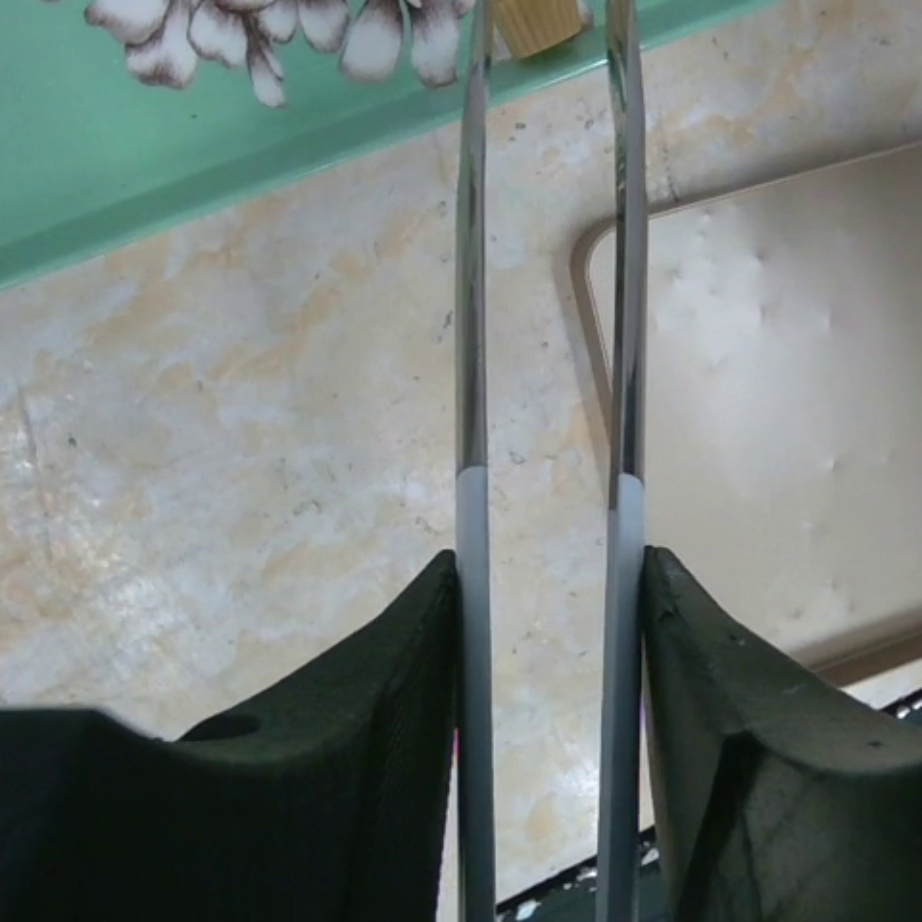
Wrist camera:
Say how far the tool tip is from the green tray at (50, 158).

About 19.1 cm straight-line.

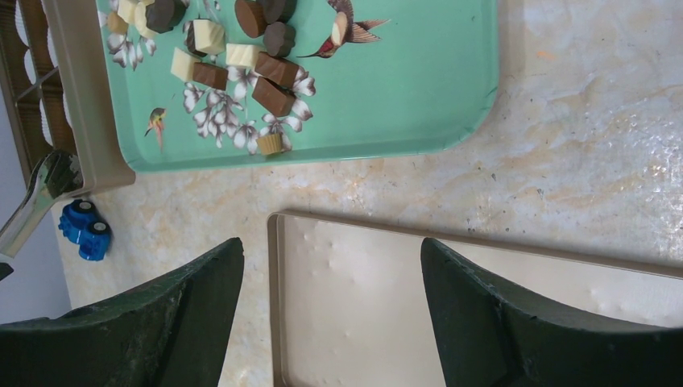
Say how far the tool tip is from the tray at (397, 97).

About 15.0 cm straight-line.

